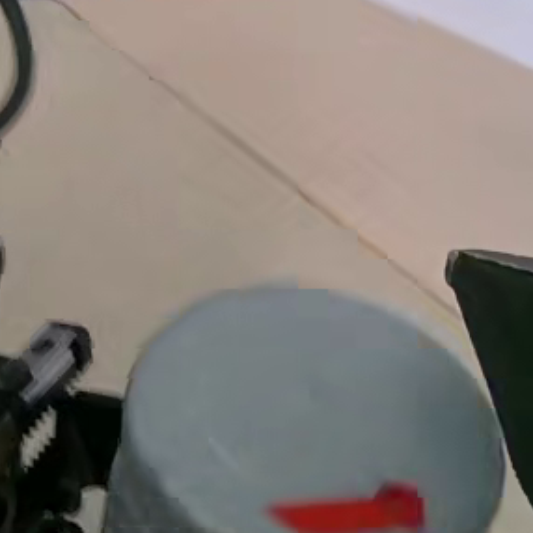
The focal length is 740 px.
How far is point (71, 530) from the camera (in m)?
0.164
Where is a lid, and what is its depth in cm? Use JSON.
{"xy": [302, 444], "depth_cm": 9.1}
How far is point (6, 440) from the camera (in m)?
0.149
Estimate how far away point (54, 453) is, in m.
0.164
